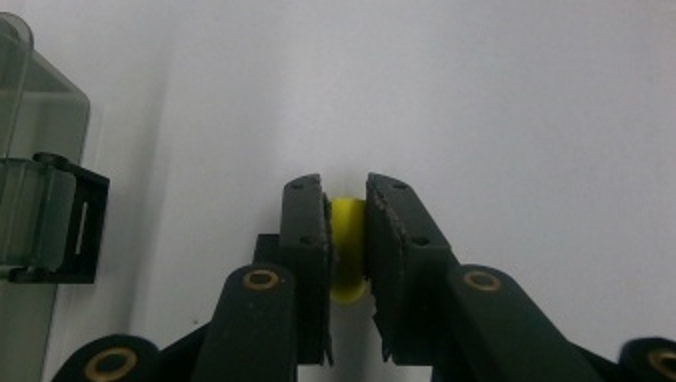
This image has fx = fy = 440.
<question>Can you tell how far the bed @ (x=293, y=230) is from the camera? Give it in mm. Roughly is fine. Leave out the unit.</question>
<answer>can't see any bed</answer>
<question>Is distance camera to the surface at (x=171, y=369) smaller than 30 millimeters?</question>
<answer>no</answer>
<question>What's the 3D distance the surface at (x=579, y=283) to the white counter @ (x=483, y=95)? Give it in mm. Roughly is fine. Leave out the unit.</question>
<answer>55</answer>
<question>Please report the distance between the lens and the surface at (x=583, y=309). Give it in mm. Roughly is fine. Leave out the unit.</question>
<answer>114</answer>
